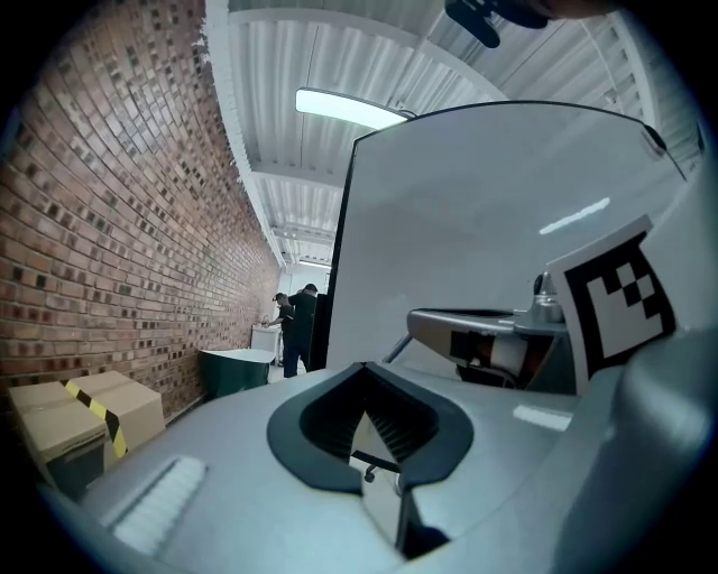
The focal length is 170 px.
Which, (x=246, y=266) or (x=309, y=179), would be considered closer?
(x=309, y=179)

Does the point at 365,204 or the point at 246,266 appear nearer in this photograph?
the point at 365,204

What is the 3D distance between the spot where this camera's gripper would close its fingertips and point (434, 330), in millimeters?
55

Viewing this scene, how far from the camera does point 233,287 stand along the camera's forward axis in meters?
1.874

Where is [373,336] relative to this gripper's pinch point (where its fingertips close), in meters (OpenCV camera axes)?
(0.016, 0.042, 0.199)

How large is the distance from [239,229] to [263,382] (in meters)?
1.775

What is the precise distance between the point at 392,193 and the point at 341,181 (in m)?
2.086

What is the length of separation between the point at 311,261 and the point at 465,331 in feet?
13.047

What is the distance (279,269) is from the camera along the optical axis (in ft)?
13.556

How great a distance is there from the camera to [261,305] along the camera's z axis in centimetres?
319.1

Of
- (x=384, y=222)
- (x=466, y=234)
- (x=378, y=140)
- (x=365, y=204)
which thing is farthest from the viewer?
(x=378, y=140)

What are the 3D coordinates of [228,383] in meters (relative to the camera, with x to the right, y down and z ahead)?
(-1.229, 0.916, 1.211)

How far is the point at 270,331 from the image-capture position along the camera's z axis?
8.947 ft

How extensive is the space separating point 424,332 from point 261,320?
3870 mm

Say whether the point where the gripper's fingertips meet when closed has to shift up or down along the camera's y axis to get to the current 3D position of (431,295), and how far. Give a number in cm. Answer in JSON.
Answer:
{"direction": "up", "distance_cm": 3.7}

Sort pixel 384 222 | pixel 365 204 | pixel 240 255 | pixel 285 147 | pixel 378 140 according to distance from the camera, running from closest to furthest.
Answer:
1. pixel 384 222
2. pixel 365 204
3. pixel 378 140
4. pixel 285 147
5. pixel 240 255

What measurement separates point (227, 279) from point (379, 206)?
6.751 feet

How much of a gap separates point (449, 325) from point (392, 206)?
32.4 centimetres

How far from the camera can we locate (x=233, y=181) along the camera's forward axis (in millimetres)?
1353

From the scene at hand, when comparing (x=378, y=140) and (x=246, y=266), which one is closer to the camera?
(x=378, y=140)

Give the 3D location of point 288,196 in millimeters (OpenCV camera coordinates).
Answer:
(-1184, -1487, 2501)

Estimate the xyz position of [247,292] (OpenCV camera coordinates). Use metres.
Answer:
(-1.741, 0.093, 2.333)

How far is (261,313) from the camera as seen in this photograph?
3216 millimetres

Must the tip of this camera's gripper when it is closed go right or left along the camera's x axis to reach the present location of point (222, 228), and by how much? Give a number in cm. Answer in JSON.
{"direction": "left", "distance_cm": 141.4}

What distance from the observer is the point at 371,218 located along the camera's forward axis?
382mm

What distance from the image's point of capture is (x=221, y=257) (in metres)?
1.493

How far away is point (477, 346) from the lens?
0.090 m
